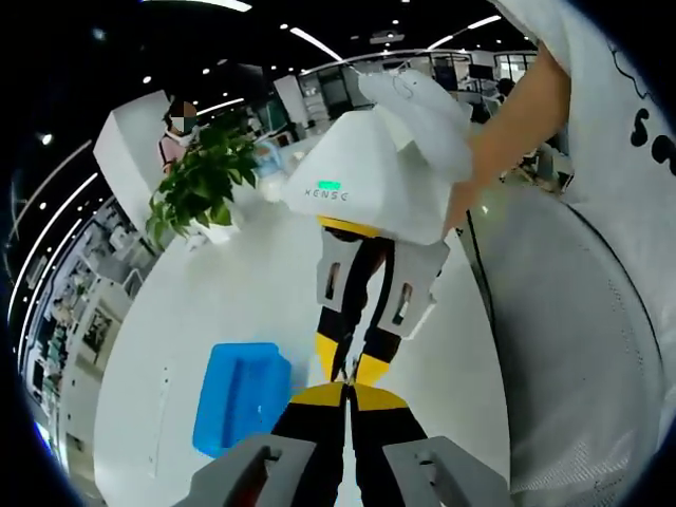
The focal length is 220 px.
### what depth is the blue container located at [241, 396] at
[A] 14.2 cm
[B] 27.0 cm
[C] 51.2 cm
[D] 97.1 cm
B

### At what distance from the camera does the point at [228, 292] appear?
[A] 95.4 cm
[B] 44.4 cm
B

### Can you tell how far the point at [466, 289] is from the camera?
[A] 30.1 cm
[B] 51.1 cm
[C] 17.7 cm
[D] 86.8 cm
A

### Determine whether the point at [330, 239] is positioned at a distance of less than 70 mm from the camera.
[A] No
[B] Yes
A

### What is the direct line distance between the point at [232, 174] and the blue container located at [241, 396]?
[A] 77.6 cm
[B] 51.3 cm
B

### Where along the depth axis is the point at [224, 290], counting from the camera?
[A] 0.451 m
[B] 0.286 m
A

